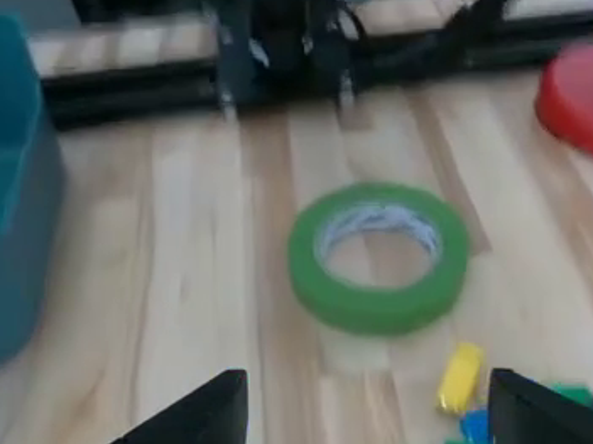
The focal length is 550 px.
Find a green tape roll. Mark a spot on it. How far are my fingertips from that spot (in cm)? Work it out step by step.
Where the fingertips would meet: at (371, 392), depth ≈ 11.0 cm
Green tape roll: at (372, 206), depth ≈ 38.9 cm
Ahead = object depth - fingertip depth = 38.9 - 11.0 = 27.9 cm
Right of the fingertips ≈ 2.6 cm
Down from the fingertips ≈ -8.3 cm
Straight-line distance = √(ahead² + right² + down²) = √(27.9² + 2.6² + (-8.3)²) = 29.2 cm
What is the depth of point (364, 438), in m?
0.307
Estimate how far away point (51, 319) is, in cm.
37.3
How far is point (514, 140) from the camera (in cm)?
45.5
